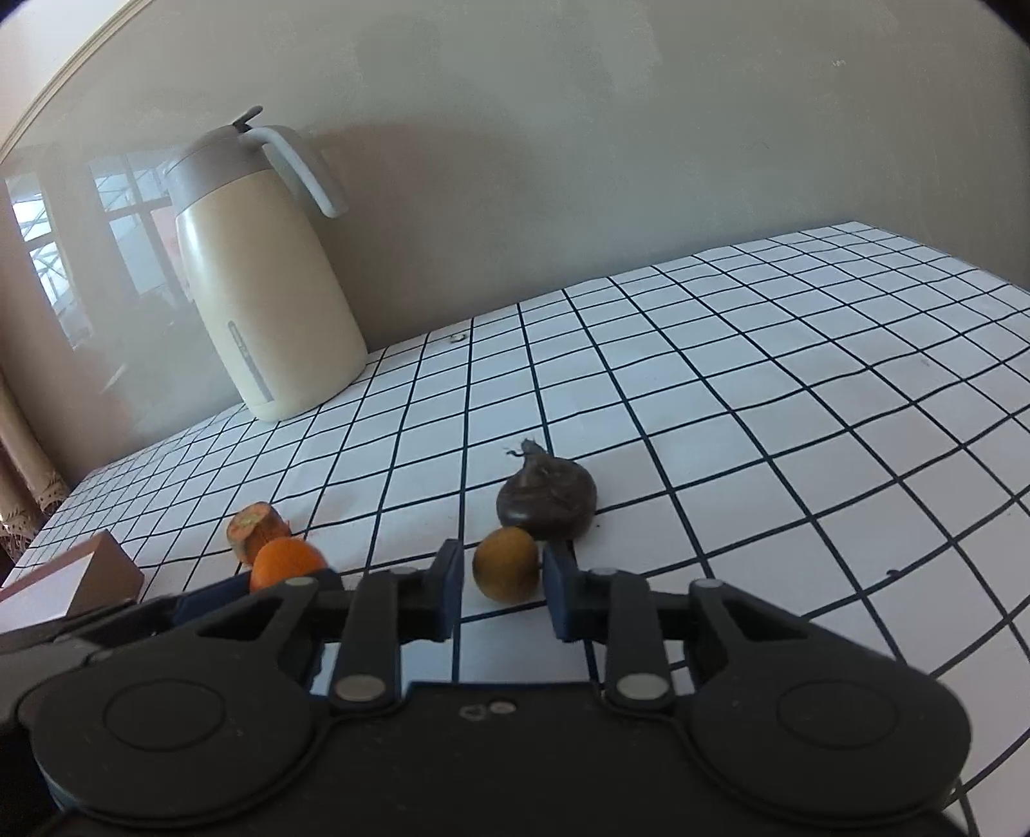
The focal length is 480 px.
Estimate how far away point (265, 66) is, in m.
0.328
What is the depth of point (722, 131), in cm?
37.6
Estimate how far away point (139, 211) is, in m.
0.387
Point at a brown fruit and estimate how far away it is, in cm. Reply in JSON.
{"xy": [506, 562], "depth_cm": 14.2}
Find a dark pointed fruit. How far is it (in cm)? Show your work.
Pixel: (552, 495)
Endpoints: (509, 479), (593, 514)
Apparent span = √((593 - 509)² + (514 - 479)²) = 91 px
Actual span ≈ 3.6 cm
Depth = focal length × actual span / apparent span = 480 × 3.6 / 91 = 19.0 cm
